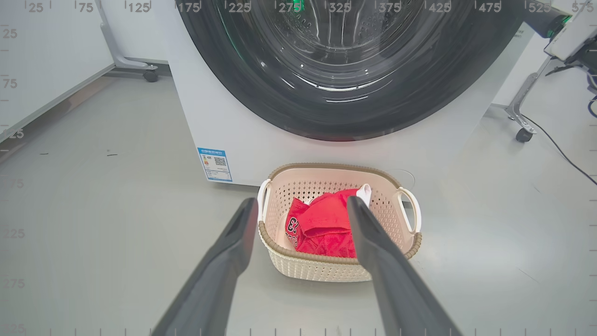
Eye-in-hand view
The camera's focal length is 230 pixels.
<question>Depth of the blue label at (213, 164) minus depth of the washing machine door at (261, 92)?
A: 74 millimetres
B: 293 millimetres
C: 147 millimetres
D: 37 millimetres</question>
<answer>C</answer>
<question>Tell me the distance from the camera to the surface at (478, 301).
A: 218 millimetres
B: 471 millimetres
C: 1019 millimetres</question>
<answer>B</answer>
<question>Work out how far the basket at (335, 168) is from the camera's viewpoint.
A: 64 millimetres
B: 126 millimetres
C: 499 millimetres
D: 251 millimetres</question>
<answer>C</answer>
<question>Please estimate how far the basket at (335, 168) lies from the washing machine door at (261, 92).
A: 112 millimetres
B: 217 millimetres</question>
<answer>B</answer>
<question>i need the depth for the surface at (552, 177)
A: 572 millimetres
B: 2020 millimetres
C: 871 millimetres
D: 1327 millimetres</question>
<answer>C</answer>
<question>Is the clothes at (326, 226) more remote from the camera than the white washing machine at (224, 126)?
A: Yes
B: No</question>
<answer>B</answer>
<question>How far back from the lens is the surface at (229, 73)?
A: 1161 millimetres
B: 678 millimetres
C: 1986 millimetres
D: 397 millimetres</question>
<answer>D</answer>
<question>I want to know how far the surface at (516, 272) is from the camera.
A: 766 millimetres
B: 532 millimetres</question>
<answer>B</answer>
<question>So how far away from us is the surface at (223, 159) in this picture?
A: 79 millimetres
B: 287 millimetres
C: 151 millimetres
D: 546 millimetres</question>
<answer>D</answer>
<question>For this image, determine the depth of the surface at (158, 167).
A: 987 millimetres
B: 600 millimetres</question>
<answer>B</answer>
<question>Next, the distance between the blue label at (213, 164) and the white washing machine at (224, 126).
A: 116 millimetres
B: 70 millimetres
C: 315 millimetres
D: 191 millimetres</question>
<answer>A</answer>
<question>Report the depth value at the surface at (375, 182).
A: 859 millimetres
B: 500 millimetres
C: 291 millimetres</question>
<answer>B</answer>
